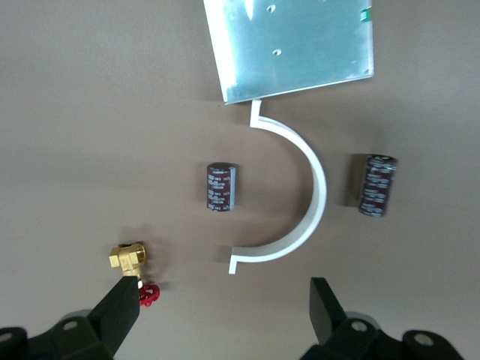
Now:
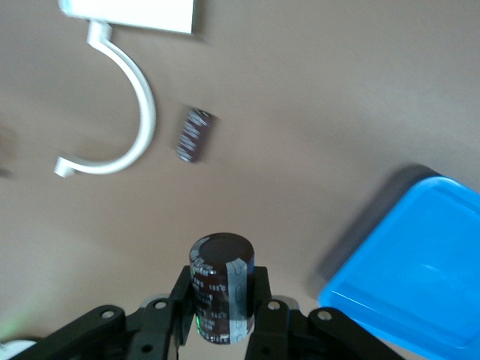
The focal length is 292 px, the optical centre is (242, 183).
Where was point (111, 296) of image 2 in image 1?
out of view
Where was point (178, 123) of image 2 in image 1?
[348, 177]
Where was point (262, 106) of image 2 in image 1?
[442, 127]
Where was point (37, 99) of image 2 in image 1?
[188, 200]
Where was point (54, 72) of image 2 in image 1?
[203, 167]
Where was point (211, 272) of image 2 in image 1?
moved
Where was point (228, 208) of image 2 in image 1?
[416, 251]
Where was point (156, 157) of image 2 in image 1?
[327, 221]
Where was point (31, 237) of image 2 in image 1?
[199, 343]
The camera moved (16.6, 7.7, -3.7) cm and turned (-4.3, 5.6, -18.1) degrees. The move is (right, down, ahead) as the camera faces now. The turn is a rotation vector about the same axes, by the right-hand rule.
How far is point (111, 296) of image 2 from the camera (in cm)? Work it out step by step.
Same point in image 1: out of view, so can't triangulate
Estimated depth ≈ 49.4 cm
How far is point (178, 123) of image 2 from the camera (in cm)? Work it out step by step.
Same point in image 1: (348, 177)
Lens distortion: small
With the camera's turn undone = (348, 177) rotated by (4.3, -5.6, 18.1) degrees = (317, 184)
Parallax in x = 317 − 178 = 139 px
Pixels from centre = 317 − 242 = 75 px
Depth = (focal length × move right − pixels from centre × move ahead) / parallax = (292 × 16.6 − 75 × (-3.7)) / 139 = (4847.2 − (-277.5)) / 139 = 5124.7 / 139 = 36.9 cm
